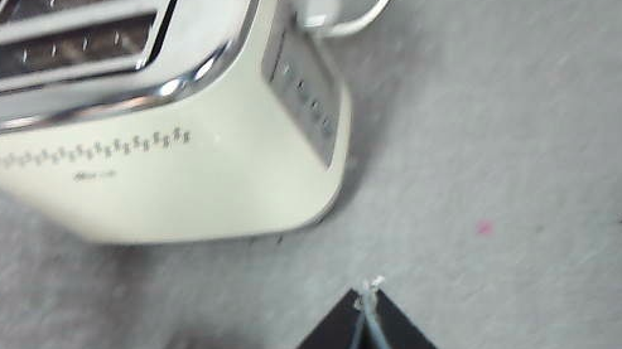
**Question:** How far does the arm still need to advance before the fingertips are even with the toaster at 155,98 in centimetres? Say it as you would aloud.
**Answer:** Eighteen centimetres.

**Question:** Lining up with the toaster at 155,98 — what's the left/right and up/down move for the gripper in centimetres? Say it as you would aloud.
**Answer:** Left by eleven centimetres, up by one centimetre.

